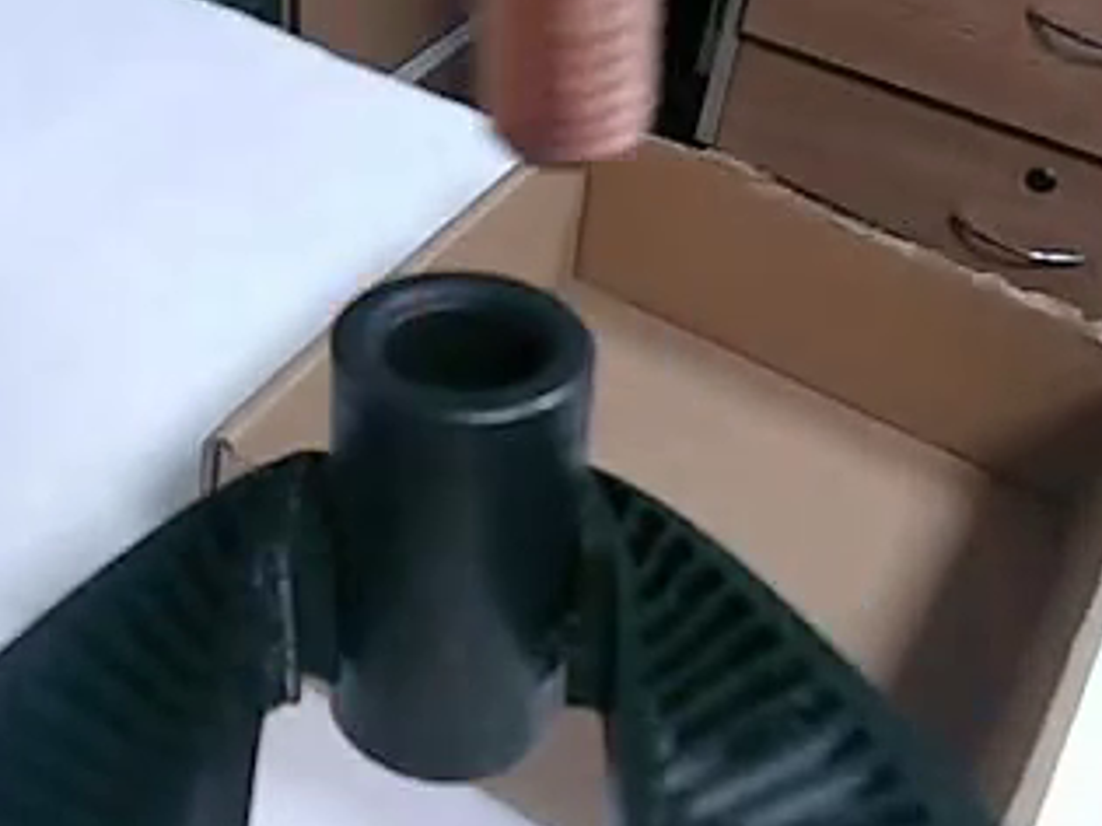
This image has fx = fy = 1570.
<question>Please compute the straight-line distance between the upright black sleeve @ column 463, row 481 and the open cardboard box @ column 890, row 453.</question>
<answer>11.3 inches</answer>
